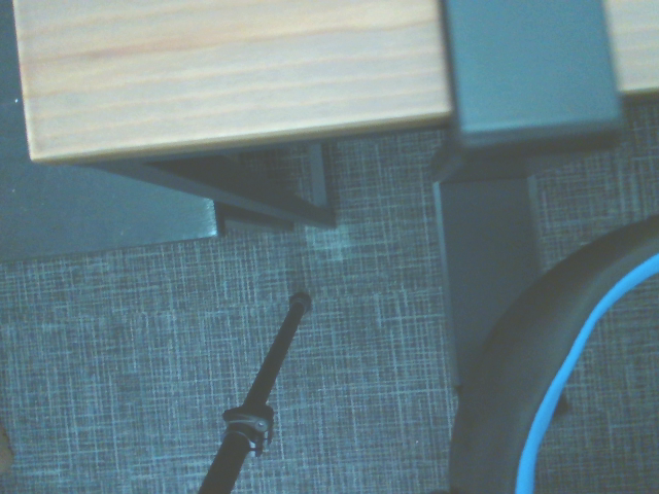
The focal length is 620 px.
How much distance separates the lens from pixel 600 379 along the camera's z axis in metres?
0.92

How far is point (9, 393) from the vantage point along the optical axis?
3.233 feet

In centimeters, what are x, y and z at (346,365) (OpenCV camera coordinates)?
(2.4, 18.8, 94.5)

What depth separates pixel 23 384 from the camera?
983 millimetres

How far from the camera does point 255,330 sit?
0.95 metres

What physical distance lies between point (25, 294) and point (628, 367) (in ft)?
3.02

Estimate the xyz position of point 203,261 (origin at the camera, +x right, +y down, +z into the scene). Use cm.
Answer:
(-19.4, 3.1, 95.4)

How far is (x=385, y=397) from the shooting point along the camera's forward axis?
94.4 centimetres

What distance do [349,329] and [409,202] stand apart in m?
0.21

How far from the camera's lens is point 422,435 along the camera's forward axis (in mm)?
942

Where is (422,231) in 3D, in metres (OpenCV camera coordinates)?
(0.137, -0.016, 0.927)

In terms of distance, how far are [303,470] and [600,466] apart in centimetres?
43.9

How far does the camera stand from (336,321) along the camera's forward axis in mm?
943

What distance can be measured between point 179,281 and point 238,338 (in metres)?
0.12

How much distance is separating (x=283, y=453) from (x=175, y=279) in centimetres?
31.3

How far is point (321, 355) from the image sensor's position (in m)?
0.95

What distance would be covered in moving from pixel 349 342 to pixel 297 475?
220mm

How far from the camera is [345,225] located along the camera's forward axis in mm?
935
